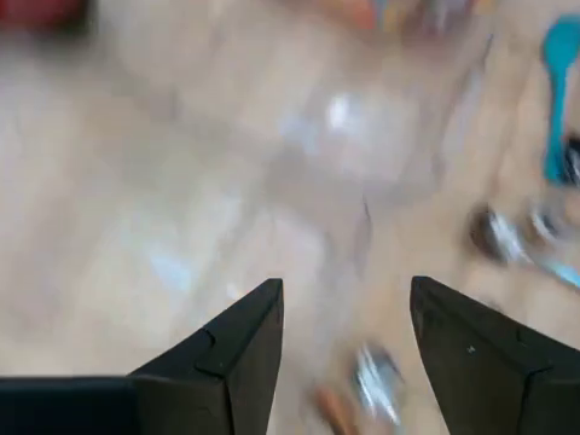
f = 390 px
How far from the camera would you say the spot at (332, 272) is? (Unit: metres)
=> About 0.333 metres
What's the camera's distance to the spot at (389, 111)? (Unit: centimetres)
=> About 37.4 centimetres
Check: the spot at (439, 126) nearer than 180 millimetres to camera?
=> No
